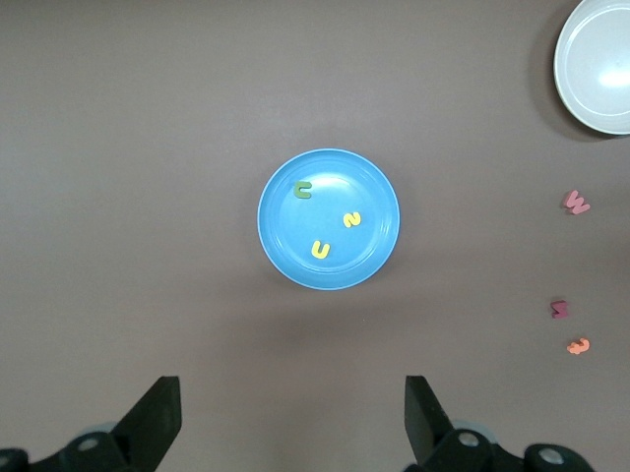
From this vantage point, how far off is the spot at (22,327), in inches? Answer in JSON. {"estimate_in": 23}
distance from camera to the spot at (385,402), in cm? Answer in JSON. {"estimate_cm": 59}
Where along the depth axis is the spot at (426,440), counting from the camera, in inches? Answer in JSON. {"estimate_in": 5}
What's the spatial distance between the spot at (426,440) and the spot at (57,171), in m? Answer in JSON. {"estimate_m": 0.61}
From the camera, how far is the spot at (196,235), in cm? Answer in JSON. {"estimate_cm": 56}
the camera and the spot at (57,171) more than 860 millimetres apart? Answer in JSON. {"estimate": false}
